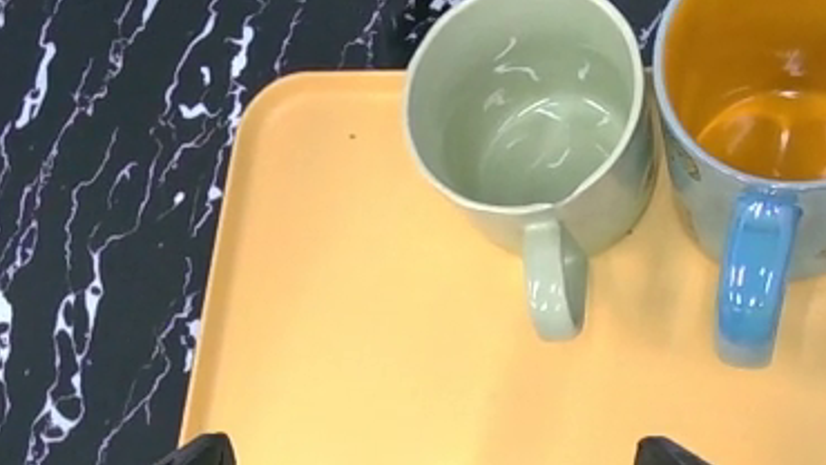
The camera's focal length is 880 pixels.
Where the yellow tray at (391, 401) is the reference, is the mug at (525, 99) right or left of it in the photo?
Answer: Right.
In the frame, which way do you look from the yellow tray at (391, 401) to find the mug: down or up?
Answer: Up.
